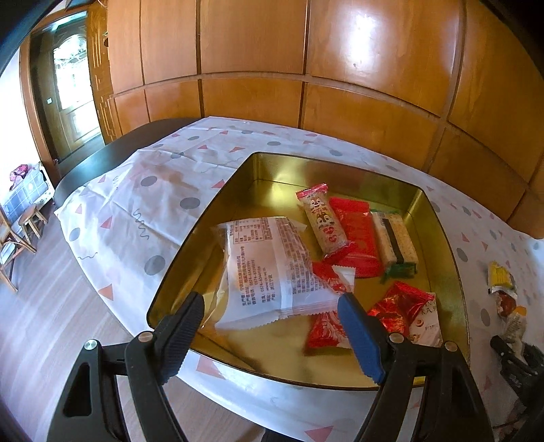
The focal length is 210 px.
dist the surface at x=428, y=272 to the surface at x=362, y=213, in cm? 12.3 cm
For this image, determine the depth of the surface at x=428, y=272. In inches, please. 8.2 in
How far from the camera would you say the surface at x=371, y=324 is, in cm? 7.9 cm
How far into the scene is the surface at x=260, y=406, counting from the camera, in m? 0.138 m
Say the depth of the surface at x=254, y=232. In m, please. 0.175 m
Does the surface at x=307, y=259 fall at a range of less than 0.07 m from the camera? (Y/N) N
